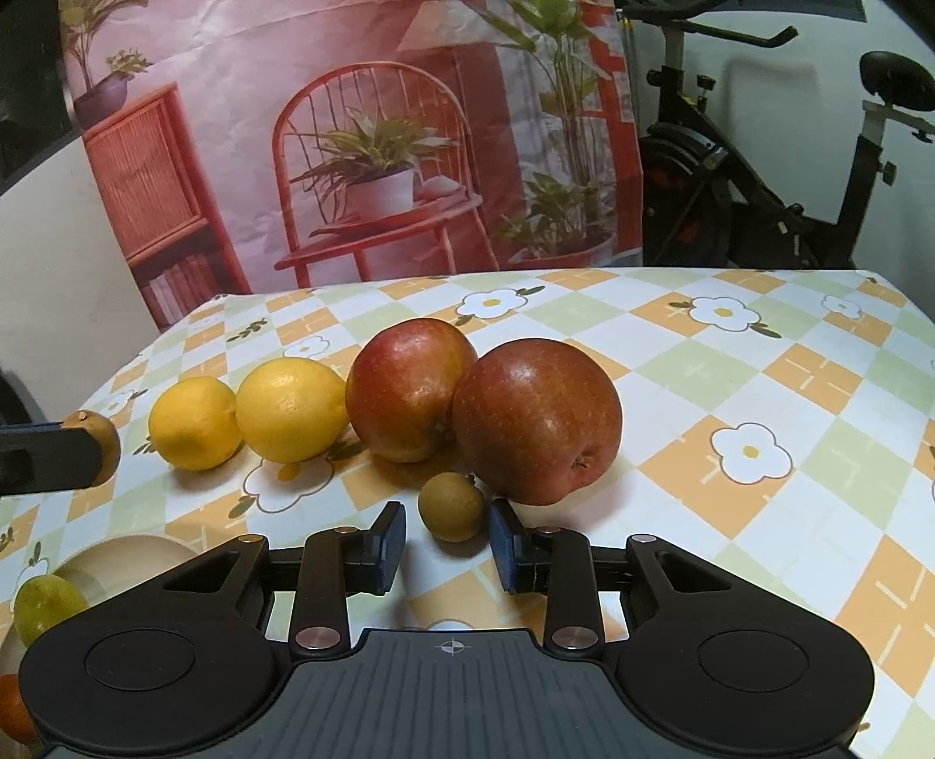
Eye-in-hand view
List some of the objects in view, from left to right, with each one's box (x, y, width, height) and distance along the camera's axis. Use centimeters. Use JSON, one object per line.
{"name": "beige plate", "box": [0, 535, 196, 224], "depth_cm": 16.1}
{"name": "pink printed backdrop", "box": [85, 0, 557, 326], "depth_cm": 59.4}
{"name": "yellow lemon", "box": [148, 377, 95, 94], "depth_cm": 21.4}
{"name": "yellow lemon", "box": [236, 357, 112, 107], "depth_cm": 20.1}
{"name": "red apple", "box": [345, 318, 132, 144], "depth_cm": 18.1}
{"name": "small olive green fruit", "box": [418, 472, 68, 71], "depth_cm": 15.7}
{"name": "red apple", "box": [452, 339, 171, 167], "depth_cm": 14.1}
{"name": "black exercise bike", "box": [617, 0, 318, 269], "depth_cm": 92.1}

